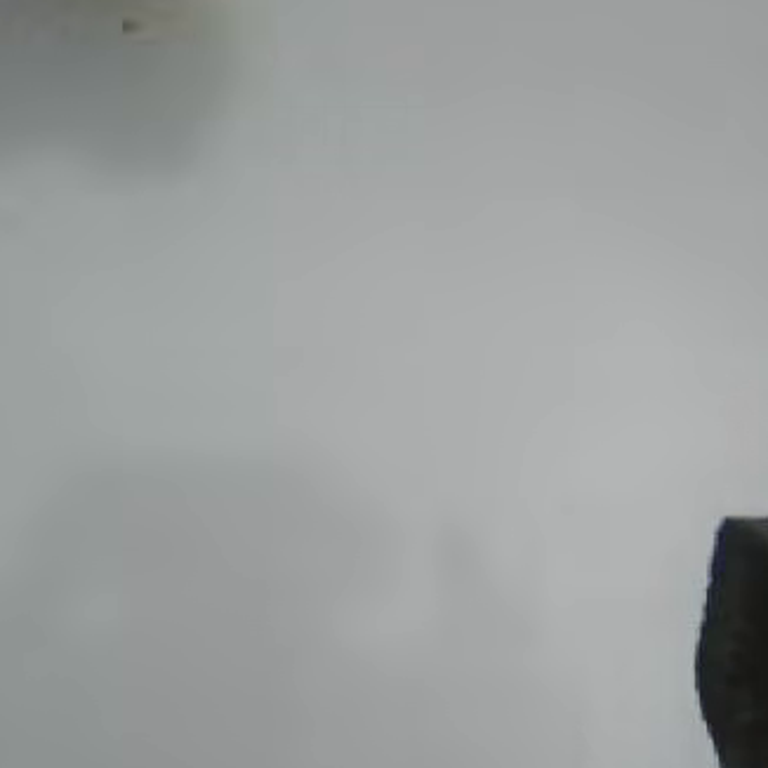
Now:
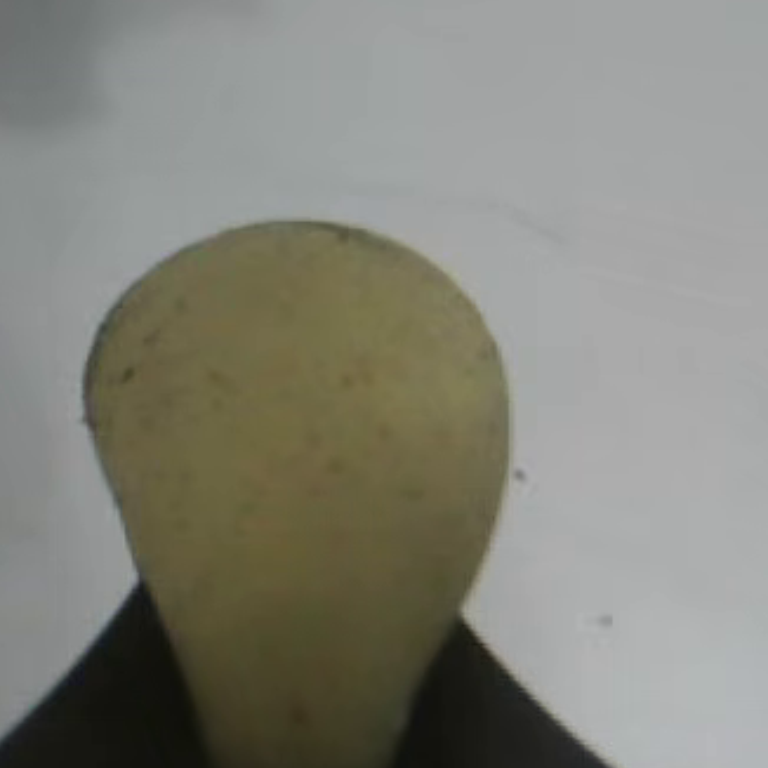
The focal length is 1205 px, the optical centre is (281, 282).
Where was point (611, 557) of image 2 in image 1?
out of view
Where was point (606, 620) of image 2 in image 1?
out of view
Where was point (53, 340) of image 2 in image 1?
out of view
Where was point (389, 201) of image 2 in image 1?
out of view
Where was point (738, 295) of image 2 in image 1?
out of view
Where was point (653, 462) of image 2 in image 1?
out of view
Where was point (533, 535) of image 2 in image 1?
out of view
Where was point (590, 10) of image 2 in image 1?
out of view
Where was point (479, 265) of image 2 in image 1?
out of view
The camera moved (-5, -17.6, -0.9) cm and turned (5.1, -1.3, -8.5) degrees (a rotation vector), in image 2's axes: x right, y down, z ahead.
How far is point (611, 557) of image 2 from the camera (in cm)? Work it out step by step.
Same point in image 1: out of view, so can't triangulate
Depth by eye ~ 30.9 cm
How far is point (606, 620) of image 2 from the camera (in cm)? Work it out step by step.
Same point in image 1: out of view, so can't triangulate
Depth by eye ~ 30.9 cm
